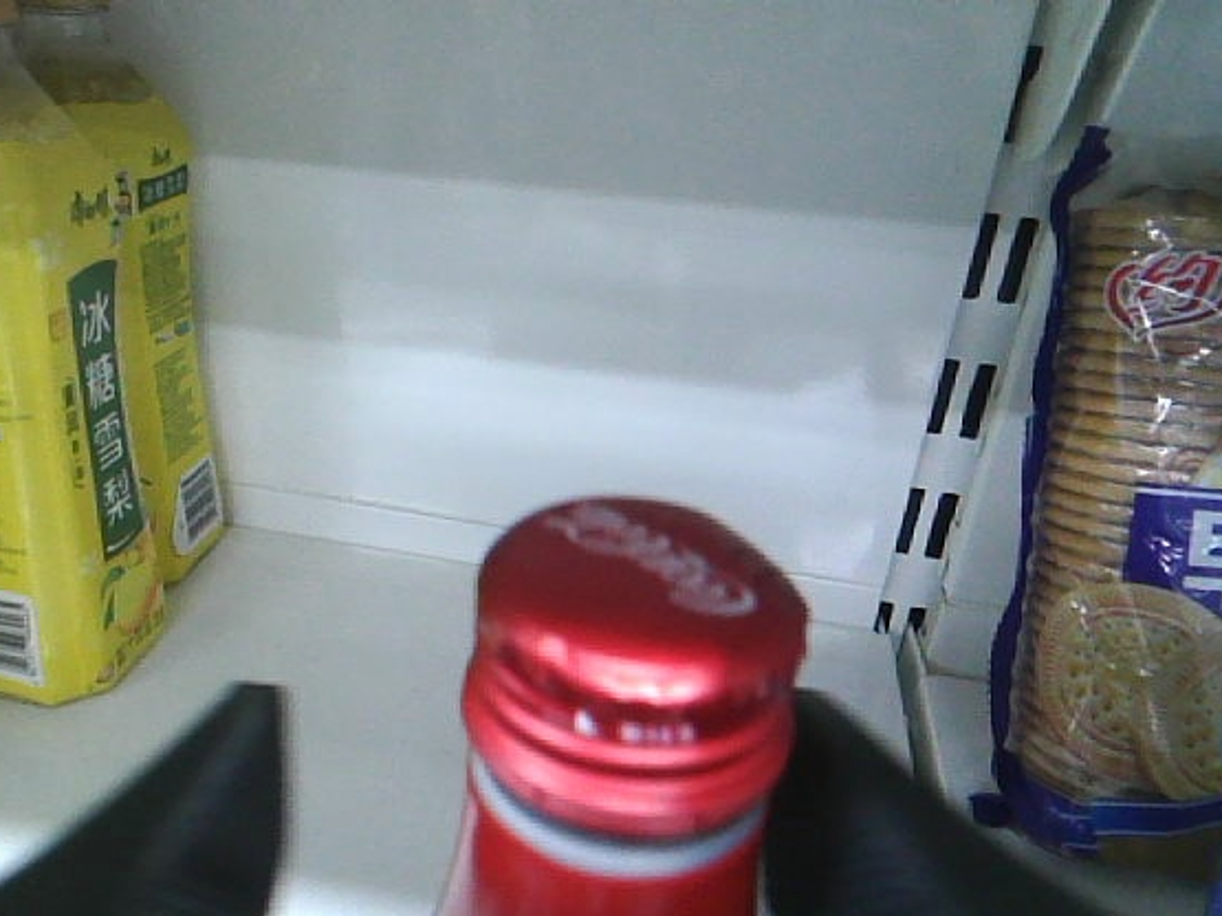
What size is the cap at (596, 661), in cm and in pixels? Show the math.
Real size: about 2.5 cm
Edges: (476, 645), (791, 688)
Apparent size = sqrt((791 - 476)^2 + (688 - 645)^2) = 318 px
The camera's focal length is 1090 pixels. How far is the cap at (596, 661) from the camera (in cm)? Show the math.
Distance from the camera = focal length * real size / apparent size = 1090 * 2.5 / 318 = 8.6 cm
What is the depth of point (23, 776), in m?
0.321
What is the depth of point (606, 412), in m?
0.399
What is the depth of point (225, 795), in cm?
9.1
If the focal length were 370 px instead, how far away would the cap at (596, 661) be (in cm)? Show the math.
Distance from the camera = focal length * real size / apparent size = 370 * 2.5 / 318 = 2.9 cm
